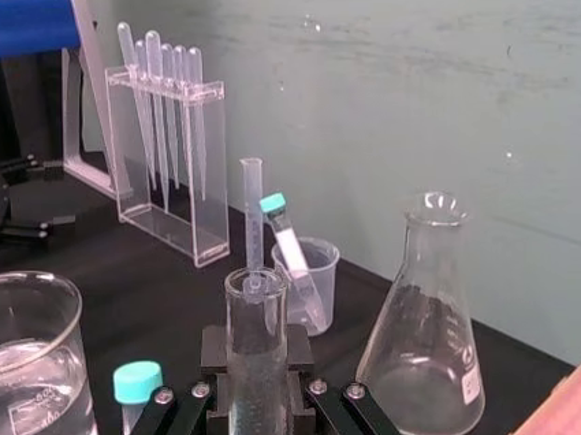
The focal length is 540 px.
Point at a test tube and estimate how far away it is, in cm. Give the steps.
Position in the image: (254, 315)
Opposite edges: (227, 361), (286, 359)
Span in pixels = √((286 - 227)² + (361 - 359)²) = 59 px
Actual span ≈ 1.6 cm
Depth = focal length · actual span / span in pixels = 540 · 1.6 / 59 = 14.6 cm
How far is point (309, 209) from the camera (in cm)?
99.4
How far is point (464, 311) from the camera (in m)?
0.345
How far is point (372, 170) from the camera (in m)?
0.859
